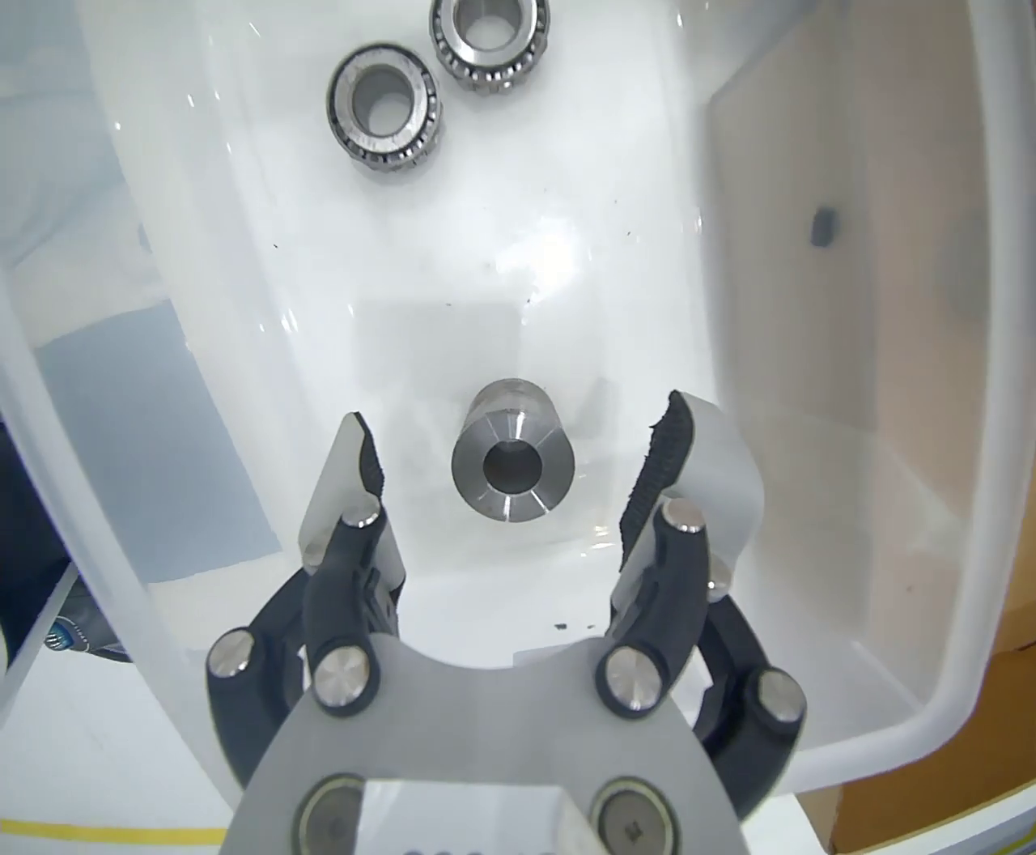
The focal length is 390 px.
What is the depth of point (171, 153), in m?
0.140
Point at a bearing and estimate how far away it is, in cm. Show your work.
Position in the image: (375, 75)
Edge pixels: (368, 46), (399, 169)
Size in the image = √((399 - 368)² + (169 - 46)²) = 127 px
Actual size ≈ 3.9 cm
Distance = focal length · actual size / size in the image = 390 · 3.9 / 127 = 12.0 cm
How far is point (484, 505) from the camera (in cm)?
11.9
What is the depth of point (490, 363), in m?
0.160
